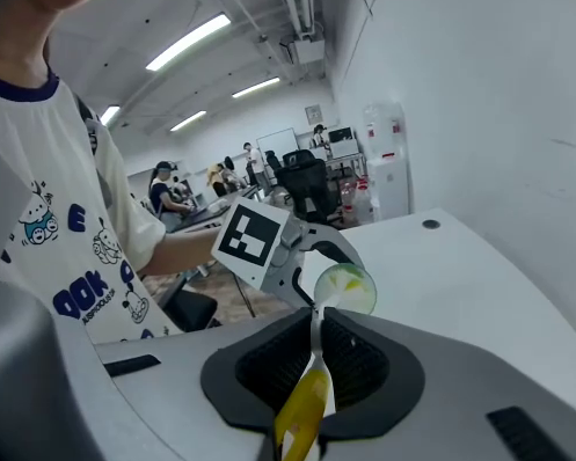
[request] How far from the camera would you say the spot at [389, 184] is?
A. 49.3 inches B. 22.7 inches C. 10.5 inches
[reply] A
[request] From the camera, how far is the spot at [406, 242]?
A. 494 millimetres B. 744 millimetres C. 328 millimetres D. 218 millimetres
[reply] A
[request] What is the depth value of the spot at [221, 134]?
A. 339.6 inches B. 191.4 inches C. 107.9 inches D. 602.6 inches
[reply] B
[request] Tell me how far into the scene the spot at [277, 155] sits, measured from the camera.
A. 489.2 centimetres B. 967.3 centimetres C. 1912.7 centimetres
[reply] A
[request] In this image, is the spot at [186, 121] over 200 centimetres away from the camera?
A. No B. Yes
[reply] B
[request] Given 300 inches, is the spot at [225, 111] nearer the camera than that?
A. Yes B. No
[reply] A
